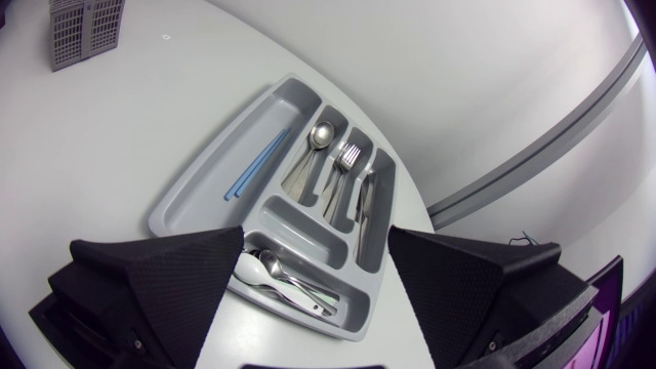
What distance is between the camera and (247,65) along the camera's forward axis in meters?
0.440

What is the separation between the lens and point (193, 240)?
6.5 centimetres

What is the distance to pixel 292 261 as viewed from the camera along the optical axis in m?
0.257

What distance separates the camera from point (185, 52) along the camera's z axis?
0.352 m

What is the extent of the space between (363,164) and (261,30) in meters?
0.491

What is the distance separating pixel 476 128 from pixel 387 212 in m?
0.490

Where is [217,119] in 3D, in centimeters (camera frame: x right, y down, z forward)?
(-15.4, -8.2, 32.7)

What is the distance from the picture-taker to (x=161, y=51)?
0.317 meters

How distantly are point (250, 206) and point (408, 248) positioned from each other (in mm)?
209

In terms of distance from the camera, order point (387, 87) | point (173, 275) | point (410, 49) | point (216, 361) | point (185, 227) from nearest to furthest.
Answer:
point (173, 275), point (216, 361), point (185, 227), point (410, 49), point (387, 87)

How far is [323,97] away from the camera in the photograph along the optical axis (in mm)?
422

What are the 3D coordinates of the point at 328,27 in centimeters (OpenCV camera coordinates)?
(2.6, -38.8, 53.5)

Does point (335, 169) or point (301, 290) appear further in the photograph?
point (335, 169)

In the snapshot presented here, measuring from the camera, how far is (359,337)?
0.776ft

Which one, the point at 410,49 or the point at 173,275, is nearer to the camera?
the point at 173,275

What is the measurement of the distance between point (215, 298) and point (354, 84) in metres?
0.654

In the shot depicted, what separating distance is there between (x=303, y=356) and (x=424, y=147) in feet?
2.249

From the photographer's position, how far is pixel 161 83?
290 millimetres

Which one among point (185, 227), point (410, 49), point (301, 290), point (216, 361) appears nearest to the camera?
point (216, 361)

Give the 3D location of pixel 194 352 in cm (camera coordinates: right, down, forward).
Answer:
(-4.3, 6.2, 5.4)

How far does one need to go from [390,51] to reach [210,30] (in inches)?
18.06

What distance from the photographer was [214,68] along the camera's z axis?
0.377 m
